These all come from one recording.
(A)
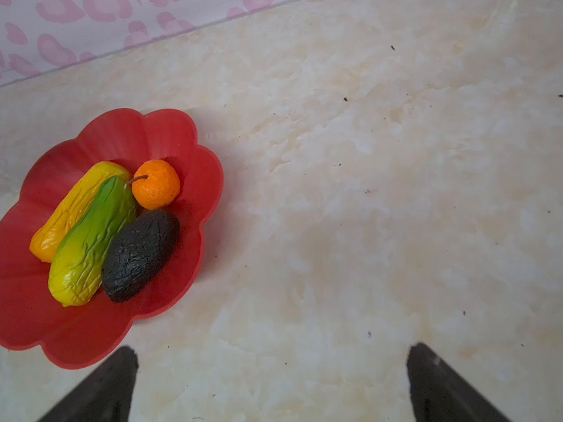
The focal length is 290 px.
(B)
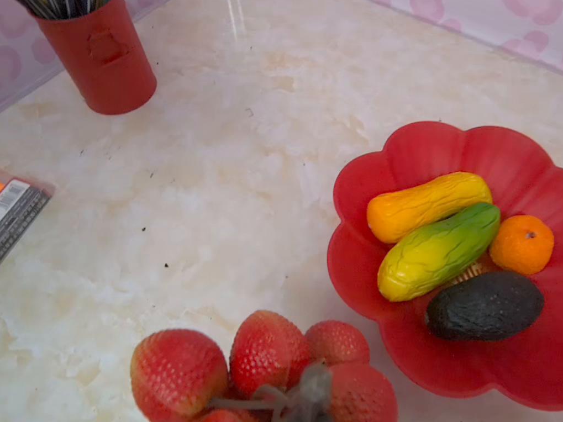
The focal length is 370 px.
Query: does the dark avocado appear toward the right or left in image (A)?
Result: left
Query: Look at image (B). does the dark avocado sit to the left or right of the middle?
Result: right
